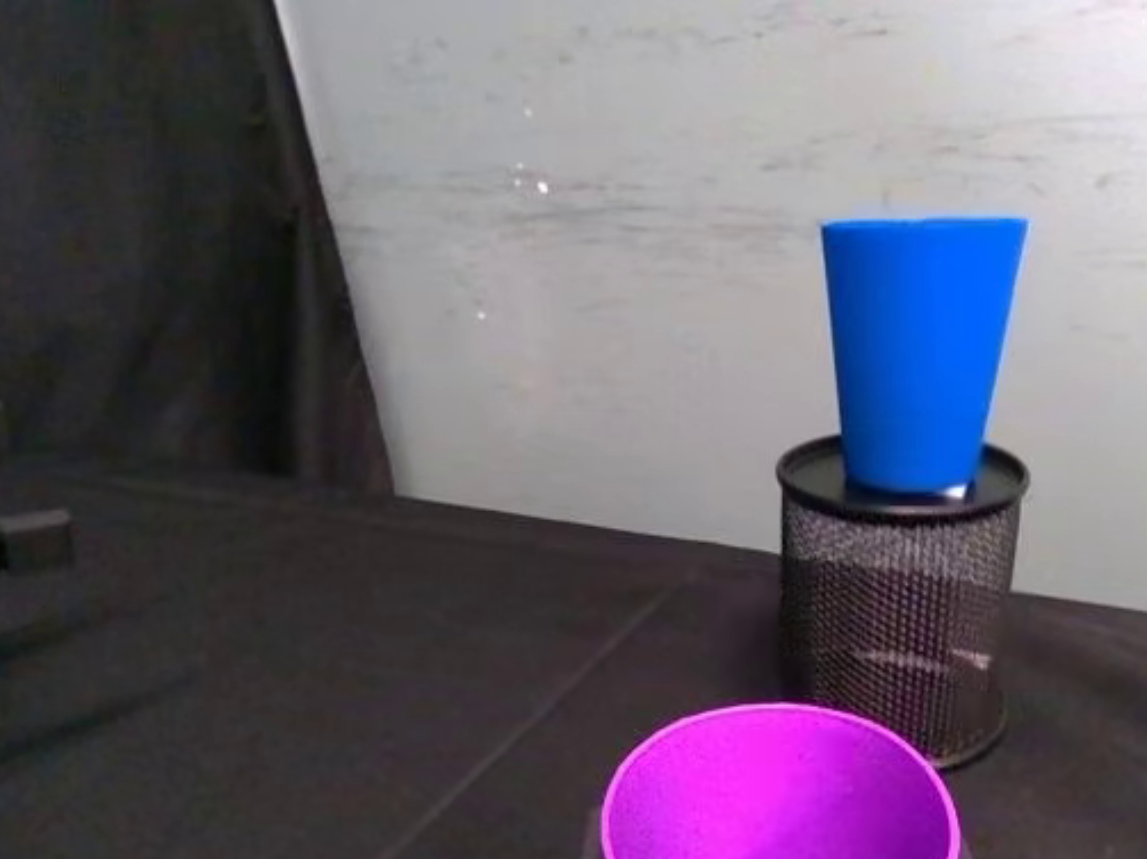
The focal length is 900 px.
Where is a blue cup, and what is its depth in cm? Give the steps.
Position in the image: (917, 285)
Edges: (923, 219), (923, 491)
Apparent size = 491 - 219 = 272 px
True size ~ 8.2 cm
Distance = focal length * true size / apparent size = 900 * 8.2 / 272 = 27.1 cm
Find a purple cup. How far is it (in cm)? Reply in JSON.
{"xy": [781, 841], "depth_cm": 16.1}
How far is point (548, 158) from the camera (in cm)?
75.8
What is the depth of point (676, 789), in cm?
15.4
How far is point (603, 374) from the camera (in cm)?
81.4
